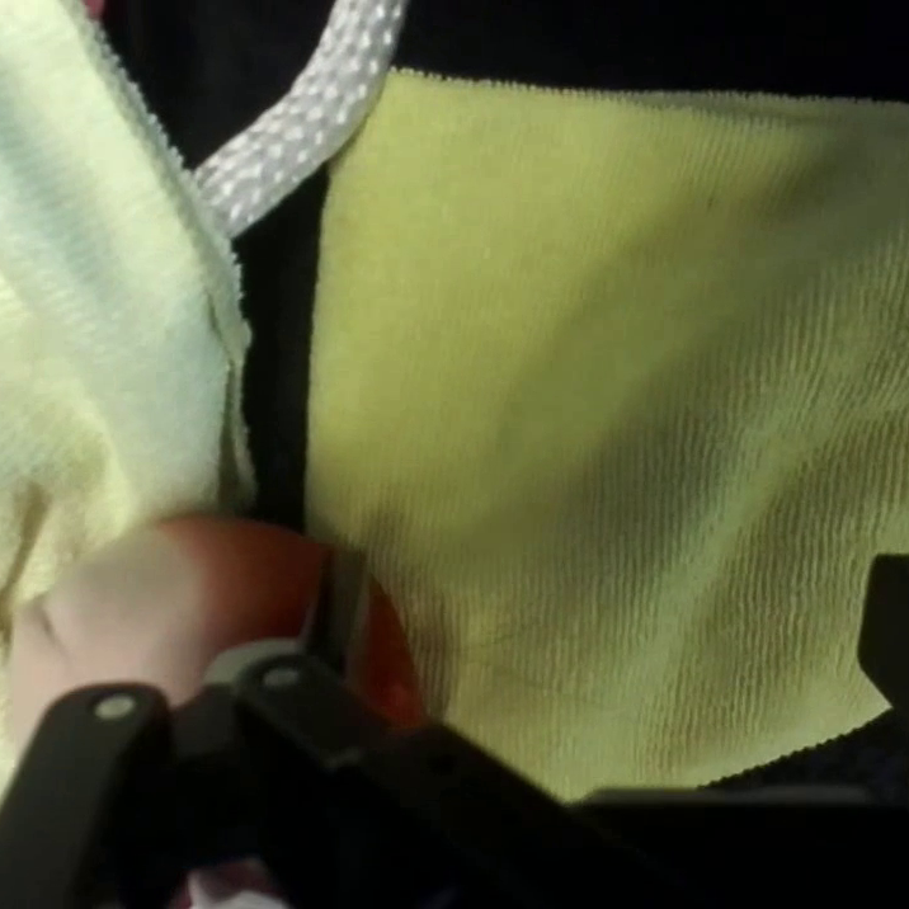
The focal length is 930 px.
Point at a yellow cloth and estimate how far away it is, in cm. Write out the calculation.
Location: (736, 329)
Edge pixels: (755, 763), (796, 101)
Size in pixels = sqrt((796 - 755)^2 + (763 - 101)^2) = 663 px
Physical size: about 14.7 cm
Distance = focal length * physical size / size in pixels = 930 * 14.7 / 663 = 20.6 cm
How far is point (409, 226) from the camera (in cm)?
18.9
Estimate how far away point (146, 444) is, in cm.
18.0
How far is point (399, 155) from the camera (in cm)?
18.6
